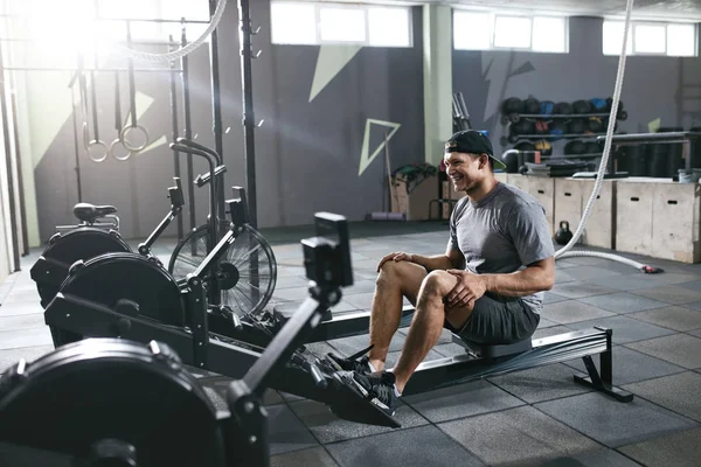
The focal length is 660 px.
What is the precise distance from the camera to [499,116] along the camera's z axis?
10242mm

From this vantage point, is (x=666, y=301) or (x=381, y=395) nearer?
(x=381, y=395)

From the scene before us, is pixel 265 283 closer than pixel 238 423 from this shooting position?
No

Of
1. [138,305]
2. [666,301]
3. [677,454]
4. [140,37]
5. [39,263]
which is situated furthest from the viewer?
[140,37]

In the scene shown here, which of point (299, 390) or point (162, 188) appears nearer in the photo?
point (299, 390)

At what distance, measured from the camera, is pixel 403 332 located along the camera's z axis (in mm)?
3777

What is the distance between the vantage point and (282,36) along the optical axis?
892 centimetres

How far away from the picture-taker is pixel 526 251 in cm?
245

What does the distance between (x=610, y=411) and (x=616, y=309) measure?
1.71 metres

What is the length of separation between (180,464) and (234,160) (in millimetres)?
7560

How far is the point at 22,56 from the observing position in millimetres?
7434

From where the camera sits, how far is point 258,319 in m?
3.21

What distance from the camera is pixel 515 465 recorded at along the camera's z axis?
2.12 m

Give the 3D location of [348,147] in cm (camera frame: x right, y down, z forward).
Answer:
(-2, -121, 934)

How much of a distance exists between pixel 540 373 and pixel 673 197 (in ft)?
11.1

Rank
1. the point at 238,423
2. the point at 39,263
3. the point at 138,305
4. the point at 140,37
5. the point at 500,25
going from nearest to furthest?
the point at 238,423 → the point at 138,305 → the point at 39,263 → the point at 140,37 → the point at 500,25

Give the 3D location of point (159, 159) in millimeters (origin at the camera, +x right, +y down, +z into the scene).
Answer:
(-2380, -924, 8266)

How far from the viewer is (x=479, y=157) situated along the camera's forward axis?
8.38ft

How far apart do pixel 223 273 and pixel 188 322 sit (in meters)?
1.05

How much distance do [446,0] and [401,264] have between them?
24.3ft

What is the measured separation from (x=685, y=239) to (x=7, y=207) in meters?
5.84

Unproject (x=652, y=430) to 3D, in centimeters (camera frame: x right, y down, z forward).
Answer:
(107, 70, 235)

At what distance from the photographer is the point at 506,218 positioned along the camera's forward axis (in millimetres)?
2498
